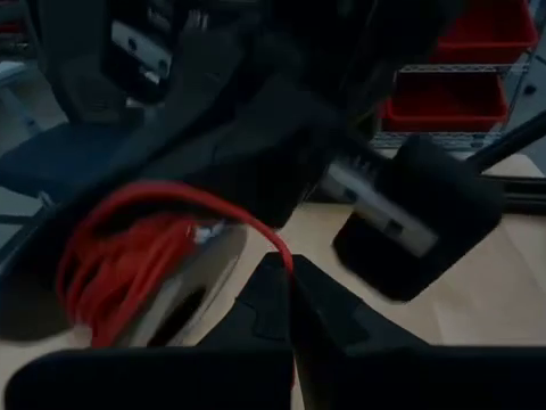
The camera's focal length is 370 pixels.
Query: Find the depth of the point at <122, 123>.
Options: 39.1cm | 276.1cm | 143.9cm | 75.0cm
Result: 143.9cm
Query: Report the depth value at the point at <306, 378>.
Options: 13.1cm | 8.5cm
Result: 8.5cm
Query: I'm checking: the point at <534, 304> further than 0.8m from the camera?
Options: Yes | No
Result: No
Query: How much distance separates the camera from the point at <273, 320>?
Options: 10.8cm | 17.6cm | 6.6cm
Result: 6.6cm
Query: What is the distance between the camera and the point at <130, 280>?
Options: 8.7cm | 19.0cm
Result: 8.7cm
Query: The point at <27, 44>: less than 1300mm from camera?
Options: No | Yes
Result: No
